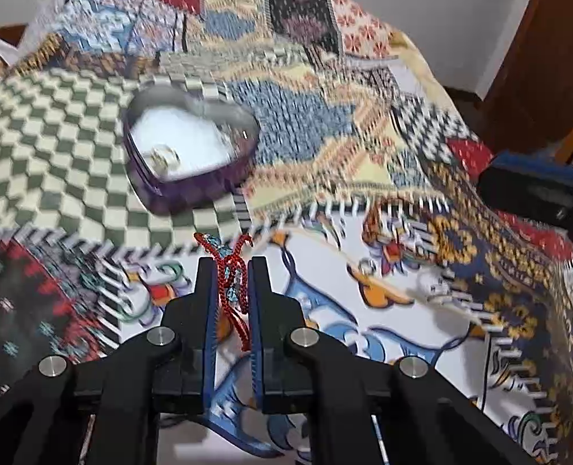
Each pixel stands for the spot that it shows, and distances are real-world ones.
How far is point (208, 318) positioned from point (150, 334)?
1.7 cm

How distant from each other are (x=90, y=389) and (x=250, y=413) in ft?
0.258

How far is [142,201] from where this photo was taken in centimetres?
21.9

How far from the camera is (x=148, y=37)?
439 millimetres

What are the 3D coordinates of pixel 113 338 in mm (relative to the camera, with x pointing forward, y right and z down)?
(155, -83, 56)

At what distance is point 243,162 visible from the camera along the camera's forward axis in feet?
0.785

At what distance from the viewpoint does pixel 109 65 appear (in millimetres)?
313

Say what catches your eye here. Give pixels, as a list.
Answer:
- cord bracelet [232,278]

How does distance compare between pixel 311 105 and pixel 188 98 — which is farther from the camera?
pixel 311 105

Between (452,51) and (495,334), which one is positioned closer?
(495,334)

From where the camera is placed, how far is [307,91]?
0.359 meters

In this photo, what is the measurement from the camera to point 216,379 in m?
0.141

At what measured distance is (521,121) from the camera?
63.66 inches

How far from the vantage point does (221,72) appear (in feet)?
1.152

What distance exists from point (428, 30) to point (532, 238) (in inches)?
68.69

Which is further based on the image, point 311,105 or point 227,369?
point 311,105

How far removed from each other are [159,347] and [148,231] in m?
0.150

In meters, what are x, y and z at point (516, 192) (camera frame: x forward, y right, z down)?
(0.117, 0.091, -0.012)
